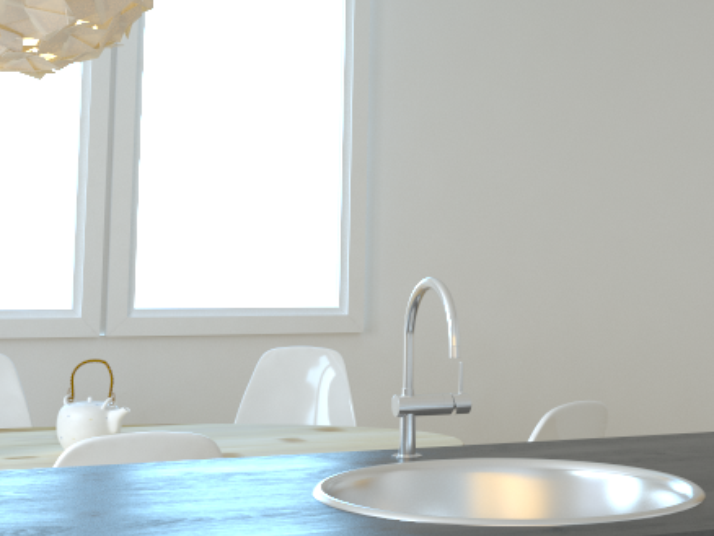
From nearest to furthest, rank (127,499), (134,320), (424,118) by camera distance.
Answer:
(127,499), (134,320), (424,118)

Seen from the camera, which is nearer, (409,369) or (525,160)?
(409,369)

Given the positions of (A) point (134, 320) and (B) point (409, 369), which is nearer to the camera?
(B) point (409, 369)

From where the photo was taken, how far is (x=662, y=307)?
5.90m

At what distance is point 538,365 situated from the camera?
5705mm

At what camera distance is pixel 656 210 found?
232 inches

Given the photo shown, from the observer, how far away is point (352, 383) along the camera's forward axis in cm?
544

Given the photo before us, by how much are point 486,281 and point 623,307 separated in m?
0.62

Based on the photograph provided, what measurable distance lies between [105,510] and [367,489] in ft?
1.08

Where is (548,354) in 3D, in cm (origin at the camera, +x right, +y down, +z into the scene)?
(76, 34, 572)

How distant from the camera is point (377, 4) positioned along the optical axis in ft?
17.9

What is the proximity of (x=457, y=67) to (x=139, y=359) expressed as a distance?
1.62 m

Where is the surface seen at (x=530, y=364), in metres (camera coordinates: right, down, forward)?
(0.68, 0.38, 5.69)

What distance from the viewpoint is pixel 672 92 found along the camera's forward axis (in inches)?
233

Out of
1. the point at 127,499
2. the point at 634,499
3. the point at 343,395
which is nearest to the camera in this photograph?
the point at 127,499

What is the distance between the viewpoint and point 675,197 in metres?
5.92

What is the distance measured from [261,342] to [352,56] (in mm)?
1100

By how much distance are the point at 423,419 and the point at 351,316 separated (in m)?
0.50

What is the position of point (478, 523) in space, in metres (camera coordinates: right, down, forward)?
(0.11, 0.23, 1.33)

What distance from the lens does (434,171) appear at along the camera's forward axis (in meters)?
5.54

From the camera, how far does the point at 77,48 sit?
325cm

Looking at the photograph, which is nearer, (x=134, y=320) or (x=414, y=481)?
(x=414, y=481)

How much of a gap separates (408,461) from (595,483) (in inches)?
8.7
